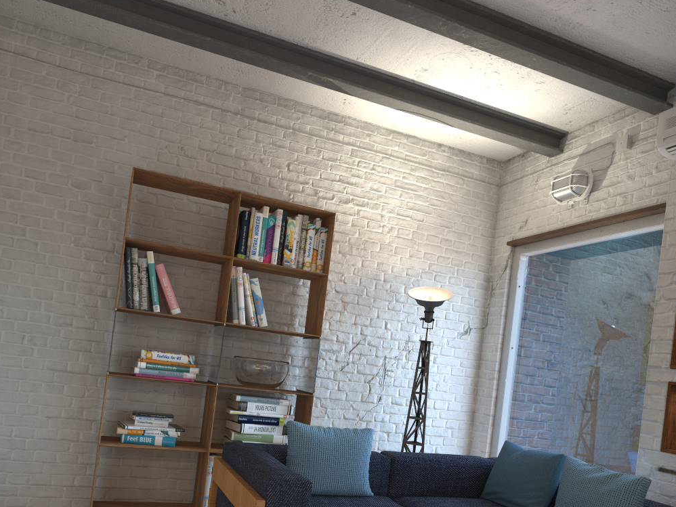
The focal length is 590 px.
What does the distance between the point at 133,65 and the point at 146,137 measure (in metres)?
0.46

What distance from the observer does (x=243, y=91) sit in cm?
446

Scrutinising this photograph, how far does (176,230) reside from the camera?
13.6 ft

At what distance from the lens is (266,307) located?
430 centimetres

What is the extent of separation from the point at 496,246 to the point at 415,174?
3.01 feet

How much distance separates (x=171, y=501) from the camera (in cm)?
385

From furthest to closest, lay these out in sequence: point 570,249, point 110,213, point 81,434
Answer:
1. point 570,249
2. point 110,213
3. point 81,434

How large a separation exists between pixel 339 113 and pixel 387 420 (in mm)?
2380

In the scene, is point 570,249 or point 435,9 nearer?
point 435,9

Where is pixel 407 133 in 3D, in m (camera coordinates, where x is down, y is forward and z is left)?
(-0.93, 4.91, -0.55)

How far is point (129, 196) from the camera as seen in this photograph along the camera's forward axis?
380 cm

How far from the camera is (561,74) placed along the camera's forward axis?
3522mm

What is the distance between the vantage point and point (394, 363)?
4617mm

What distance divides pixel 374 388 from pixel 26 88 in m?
3.08

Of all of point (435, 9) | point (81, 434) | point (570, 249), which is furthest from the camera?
point (570, 249)

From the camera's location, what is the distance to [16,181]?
3830mm

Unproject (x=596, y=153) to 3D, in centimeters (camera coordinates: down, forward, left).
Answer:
(-66, 421, -176)

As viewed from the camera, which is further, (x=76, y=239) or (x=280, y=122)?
(x=280, y=122)

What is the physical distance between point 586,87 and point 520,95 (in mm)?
544

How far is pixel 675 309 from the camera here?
3123mm

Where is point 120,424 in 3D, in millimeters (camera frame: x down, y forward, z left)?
(1071, 3622, 1385)

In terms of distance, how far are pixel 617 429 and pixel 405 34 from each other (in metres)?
2.69

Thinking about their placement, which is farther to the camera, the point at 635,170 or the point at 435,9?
the point at 635,170
